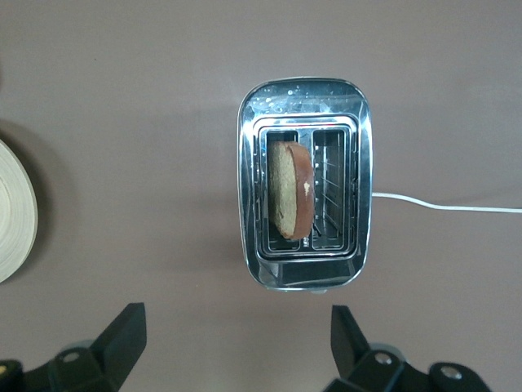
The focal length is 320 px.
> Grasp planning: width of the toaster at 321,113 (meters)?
Best guess: 0.153 m.
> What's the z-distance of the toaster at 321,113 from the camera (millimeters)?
It's 345 mm away.
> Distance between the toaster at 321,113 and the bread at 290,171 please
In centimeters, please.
That's roughly 7.8 cm.
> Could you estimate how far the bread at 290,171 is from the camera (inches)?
About 12.6 in from the camera.
